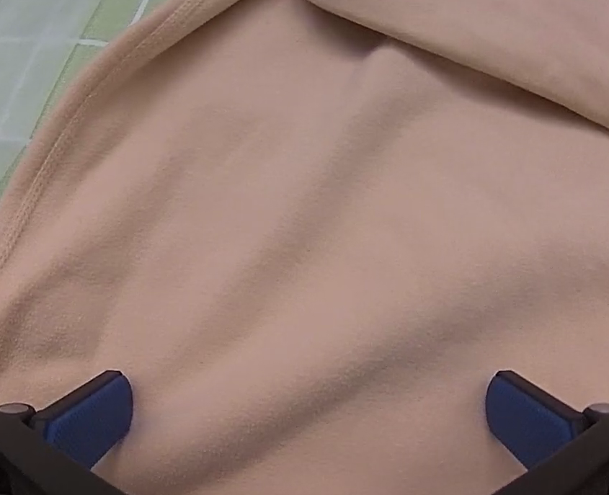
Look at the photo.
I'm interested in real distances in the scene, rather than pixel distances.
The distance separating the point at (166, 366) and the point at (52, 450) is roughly 7 centimetres.
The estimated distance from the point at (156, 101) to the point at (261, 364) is 10 centimetres.
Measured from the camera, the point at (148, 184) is 16 centimetres away.
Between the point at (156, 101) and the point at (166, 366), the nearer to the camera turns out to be the point at (166, 366).
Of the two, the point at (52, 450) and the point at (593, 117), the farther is the point at (593, 117).
